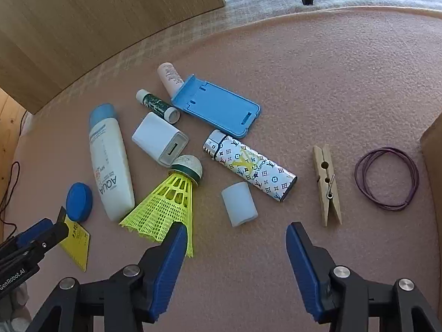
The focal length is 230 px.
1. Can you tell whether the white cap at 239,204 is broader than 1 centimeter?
Yes.
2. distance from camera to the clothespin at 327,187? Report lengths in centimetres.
14.9 centimeters.
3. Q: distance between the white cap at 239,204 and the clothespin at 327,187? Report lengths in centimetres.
6.4 centimeters.
